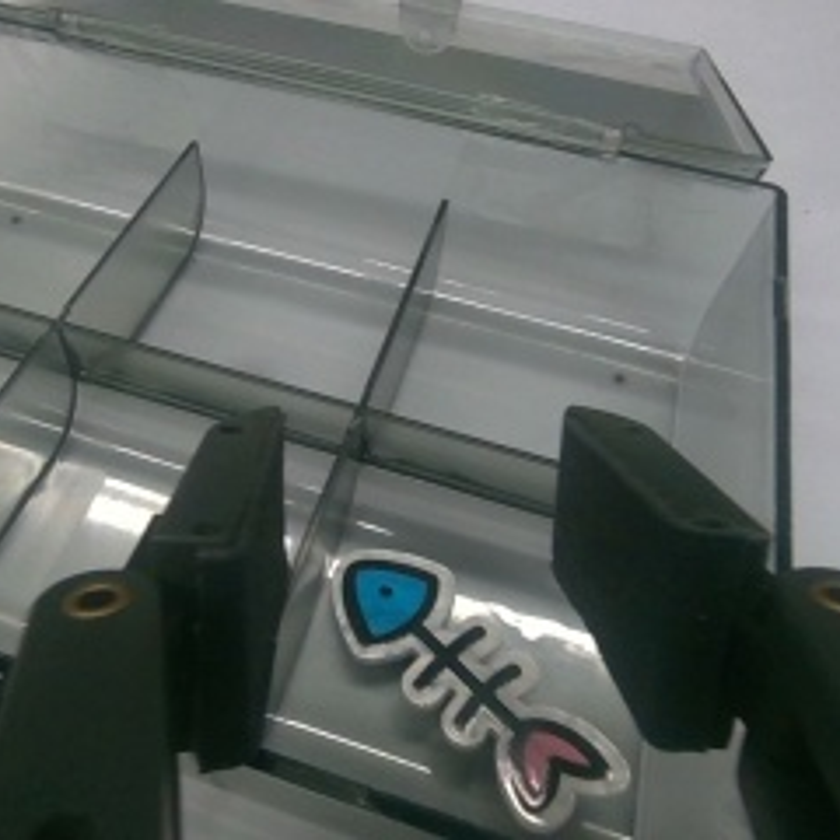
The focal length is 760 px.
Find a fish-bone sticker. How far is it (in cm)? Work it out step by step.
Pixel: (558, 761)
Edge pixels: (348, 556), (576, 798)
Size in the image = √((576 - 348)² + (798 - 556)²) = 332 px
Real size ≈ 5.2 cm
Distance from the camera = focal length × real size / size in the image = 760 × 5.2 / 332 = 11.9 cm
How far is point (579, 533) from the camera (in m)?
0.085
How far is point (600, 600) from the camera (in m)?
0.081
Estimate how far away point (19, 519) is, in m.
0.142
